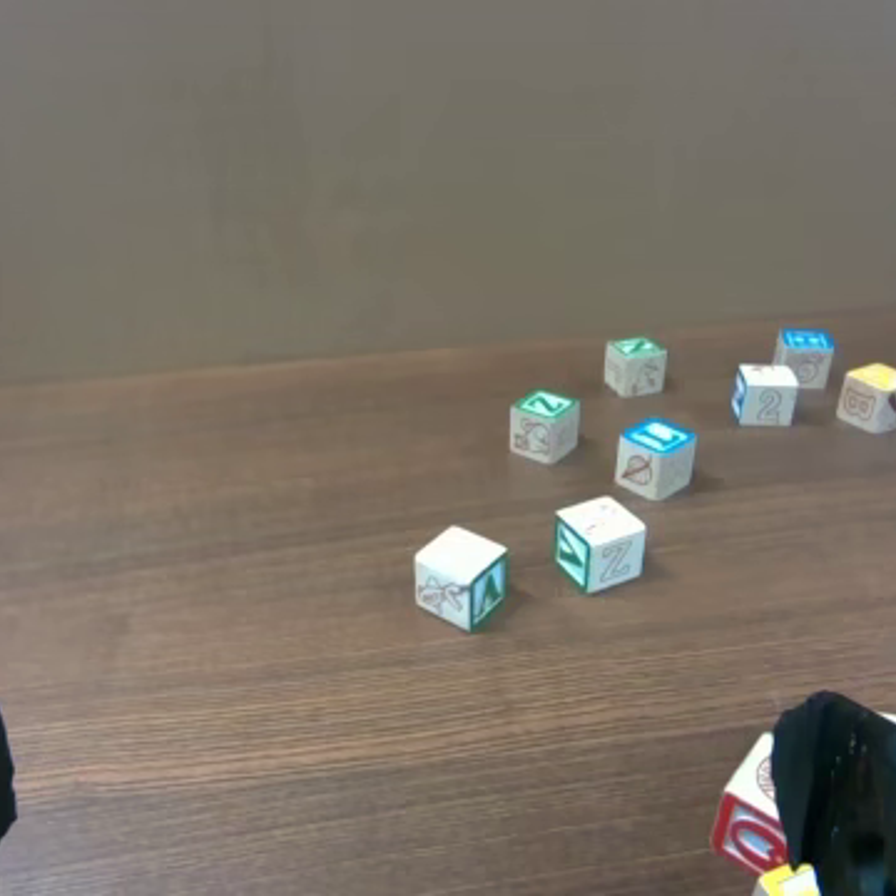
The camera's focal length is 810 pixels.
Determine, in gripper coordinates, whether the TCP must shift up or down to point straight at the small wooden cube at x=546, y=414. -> down
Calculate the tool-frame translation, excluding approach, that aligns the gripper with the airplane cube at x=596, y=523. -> 8.4 cm to the right, then 11.8 cm down
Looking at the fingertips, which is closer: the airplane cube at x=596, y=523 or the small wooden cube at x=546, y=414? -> the airplane cube
